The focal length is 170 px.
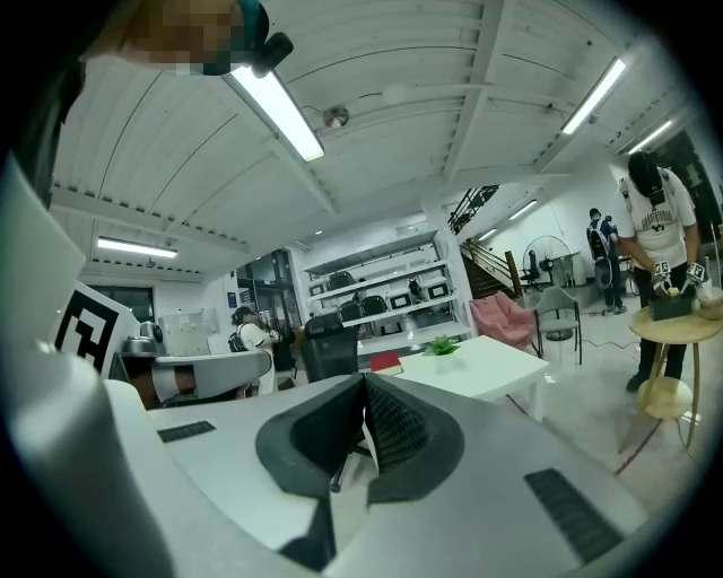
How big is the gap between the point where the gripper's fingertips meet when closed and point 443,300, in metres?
1.969

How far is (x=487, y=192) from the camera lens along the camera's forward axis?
446.4 cm

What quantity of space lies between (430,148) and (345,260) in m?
1.965

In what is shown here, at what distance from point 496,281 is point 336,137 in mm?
5621

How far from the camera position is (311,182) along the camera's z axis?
71.55 inches

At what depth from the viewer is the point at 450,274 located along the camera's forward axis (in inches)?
85.78

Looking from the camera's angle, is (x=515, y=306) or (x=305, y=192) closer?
(x=515, y=306)

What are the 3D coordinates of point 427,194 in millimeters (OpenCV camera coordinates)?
(1042, -1558, 2502)

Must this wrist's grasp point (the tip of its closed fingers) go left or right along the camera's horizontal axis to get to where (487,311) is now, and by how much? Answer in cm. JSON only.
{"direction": "right", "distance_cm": 169.8}

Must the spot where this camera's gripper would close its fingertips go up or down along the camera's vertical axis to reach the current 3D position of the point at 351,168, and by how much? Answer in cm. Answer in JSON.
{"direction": "up", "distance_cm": 166.9}

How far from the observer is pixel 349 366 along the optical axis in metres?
1.288

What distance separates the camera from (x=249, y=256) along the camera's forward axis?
316.4 centimetres

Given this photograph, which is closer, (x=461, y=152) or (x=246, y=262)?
(x=461, y=152)

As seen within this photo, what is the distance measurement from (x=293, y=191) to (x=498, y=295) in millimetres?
3302

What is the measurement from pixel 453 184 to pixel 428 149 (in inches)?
33.97

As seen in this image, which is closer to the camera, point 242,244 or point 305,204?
point 305,204

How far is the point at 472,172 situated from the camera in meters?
2.316

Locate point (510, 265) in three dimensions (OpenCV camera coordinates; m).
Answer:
(4.078, -0.653, 3.892)

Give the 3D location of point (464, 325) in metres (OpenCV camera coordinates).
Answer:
(1.302, 0.474, 1.996)

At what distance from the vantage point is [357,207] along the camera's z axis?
272.3 centimetres

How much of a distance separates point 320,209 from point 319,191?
0.719 m

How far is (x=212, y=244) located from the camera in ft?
7.500

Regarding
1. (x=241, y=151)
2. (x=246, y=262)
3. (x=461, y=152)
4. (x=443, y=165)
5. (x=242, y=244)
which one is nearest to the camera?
(x=241, y=151)

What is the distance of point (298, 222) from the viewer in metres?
2.883

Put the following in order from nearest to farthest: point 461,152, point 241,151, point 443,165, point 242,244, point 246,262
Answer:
1. point 241,151
2. point 461,152
3. point 443,165
4. point 242,244
5. point 246,262

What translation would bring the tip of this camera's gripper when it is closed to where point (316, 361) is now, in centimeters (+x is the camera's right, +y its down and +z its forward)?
(-38.8, 55.4, 122.4)

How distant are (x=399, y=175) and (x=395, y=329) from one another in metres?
3.154
